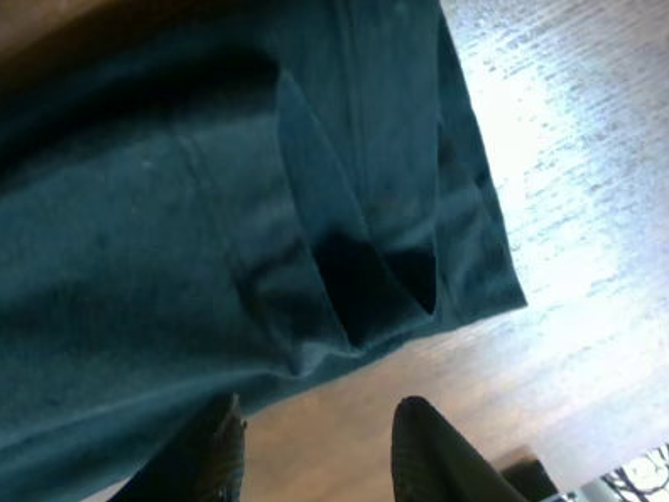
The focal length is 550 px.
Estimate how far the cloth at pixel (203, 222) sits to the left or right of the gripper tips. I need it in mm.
Roughly 32 millimetres to the left for the cloth at pixel (203, 222).
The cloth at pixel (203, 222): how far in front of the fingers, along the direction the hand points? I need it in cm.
6.9 centimetres forward.
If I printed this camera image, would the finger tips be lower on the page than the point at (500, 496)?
No.
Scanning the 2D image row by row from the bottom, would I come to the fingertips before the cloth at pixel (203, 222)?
Yes.
